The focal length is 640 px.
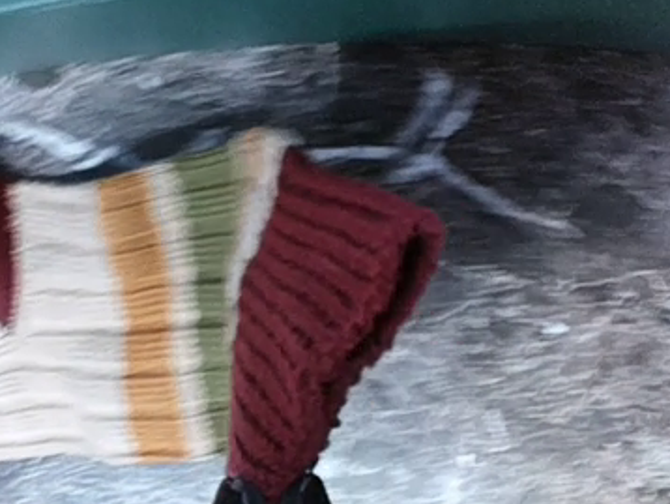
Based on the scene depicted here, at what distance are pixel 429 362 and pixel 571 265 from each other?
48mm

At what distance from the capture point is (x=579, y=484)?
0.571ft

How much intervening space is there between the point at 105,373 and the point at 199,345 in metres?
0.031

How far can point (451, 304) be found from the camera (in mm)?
172

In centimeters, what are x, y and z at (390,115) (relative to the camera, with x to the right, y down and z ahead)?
(1.5, -3.6, 16.9)

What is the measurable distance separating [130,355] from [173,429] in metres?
0.024

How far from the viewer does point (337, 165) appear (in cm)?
17.1

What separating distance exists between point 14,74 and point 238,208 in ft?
0.284

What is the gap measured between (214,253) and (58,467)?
9.2cm

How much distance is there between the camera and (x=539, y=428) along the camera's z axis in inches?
6.83

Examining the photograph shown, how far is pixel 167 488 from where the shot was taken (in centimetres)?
18.2

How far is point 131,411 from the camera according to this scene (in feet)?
0.551

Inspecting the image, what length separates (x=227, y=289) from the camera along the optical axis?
16.4cm

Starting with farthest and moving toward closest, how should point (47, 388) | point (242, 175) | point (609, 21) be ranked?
point (47, 388), point (242, 175), point (609, 21)

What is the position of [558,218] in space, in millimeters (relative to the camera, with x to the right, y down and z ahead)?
(61, -9, 168)

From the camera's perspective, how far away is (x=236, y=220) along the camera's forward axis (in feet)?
0.526

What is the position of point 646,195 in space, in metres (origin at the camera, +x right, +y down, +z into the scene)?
(0.088, -0.016, 0.166)

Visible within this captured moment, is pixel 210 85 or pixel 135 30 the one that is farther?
pixel 210 85

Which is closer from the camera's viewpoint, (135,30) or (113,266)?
(135,30)

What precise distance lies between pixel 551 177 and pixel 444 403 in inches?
2.70

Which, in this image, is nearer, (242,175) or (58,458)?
(242,175)

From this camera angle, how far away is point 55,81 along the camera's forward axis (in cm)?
17.4

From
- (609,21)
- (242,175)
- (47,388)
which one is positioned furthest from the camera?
(47,388)
